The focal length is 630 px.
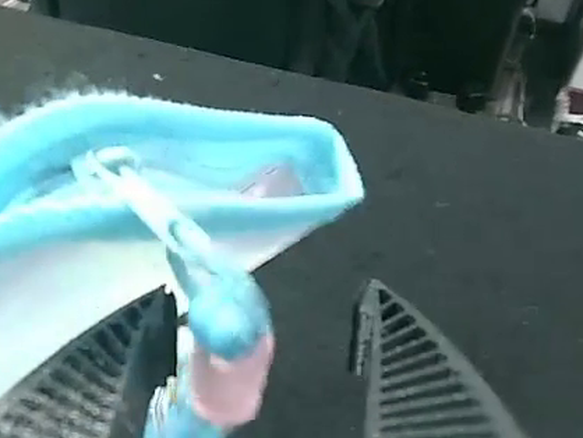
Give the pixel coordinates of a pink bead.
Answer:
(226, 371)

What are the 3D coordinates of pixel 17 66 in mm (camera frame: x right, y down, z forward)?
(-197, -110, 435)

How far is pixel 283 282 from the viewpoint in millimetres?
329

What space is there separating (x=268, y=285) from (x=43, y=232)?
0.200 meters

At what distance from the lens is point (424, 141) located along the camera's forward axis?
406 mm

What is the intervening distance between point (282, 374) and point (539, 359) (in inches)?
4.71

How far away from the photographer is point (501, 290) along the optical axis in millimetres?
336

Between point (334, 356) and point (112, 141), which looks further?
point (334, 356)

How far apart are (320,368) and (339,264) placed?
0.203 feet

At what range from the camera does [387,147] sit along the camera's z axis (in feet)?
1.317

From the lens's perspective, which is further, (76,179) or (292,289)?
(292,289)

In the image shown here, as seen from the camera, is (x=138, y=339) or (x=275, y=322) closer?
(x=138, y=339)

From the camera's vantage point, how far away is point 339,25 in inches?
28.43

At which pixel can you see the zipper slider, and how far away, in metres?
[115,170], 0.140 metres

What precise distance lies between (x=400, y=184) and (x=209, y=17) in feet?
1.326

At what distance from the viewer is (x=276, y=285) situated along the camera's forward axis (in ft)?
1.072

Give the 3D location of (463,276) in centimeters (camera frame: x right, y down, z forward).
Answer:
(8.8, 2.9, 33.9)

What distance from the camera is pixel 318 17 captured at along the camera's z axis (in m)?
0.692

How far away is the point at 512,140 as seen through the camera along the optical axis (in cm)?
41.2
